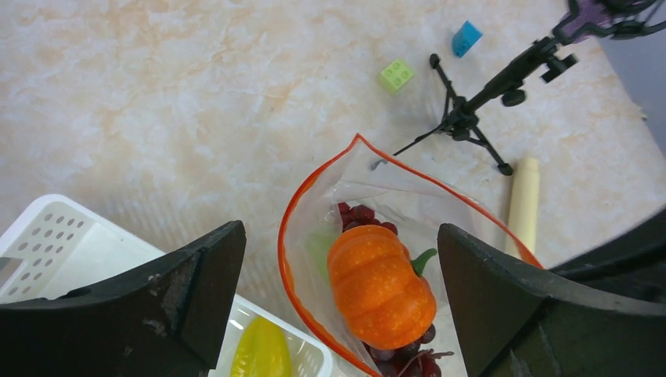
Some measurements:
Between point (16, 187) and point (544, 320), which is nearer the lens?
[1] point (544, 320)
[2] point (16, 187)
1
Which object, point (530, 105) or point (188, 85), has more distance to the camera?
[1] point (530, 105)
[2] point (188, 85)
1
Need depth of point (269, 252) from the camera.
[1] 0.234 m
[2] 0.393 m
2
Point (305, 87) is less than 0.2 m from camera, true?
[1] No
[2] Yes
1
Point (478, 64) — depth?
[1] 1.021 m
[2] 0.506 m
2
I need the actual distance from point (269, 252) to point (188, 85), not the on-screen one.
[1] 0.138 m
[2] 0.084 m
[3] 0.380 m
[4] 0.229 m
4
